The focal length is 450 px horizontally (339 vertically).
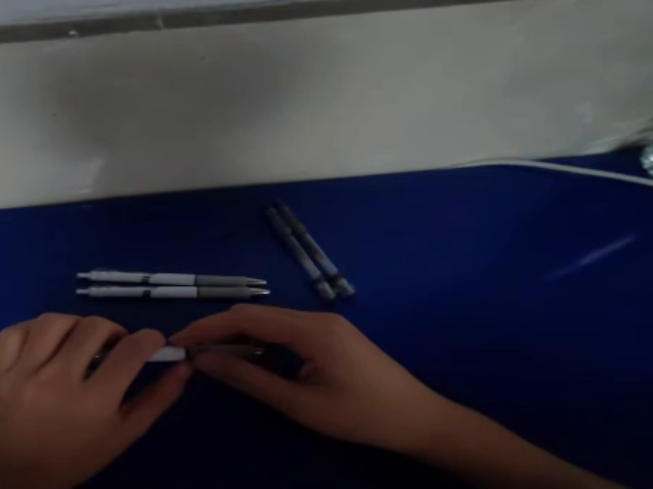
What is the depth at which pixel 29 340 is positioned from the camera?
0.192 meters

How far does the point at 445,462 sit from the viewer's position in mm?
247

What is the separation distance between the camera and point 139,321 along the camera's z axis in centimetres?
30.6

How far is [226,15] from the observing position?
28.6 centimetres

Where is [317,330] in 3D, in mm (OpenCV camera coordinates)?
(-5, 57, 241)

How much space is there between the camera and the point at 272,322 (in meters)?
0.242

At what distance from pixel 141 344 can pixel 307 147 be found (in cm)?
27.3

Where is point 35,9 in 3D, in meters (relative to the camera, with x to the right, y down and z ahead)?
(-0.164, -0.185, 0.233)

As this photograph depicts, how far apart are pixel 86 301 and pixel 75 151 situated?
0.157 meters

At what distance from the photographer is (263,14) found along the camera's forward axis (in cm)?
29.6

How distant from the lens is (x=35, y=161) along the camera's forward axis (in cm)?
31.0

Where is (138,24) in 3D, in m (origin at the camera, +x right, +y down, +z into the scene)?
(-0.111, -0.181, 0.266)

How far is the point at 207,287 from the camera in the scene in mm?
336

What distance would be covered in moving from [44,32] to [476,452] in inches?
14.87

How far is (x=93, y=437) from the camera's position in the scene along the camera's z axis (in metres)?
0.192

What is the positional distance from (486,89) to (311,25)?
0.178 meters
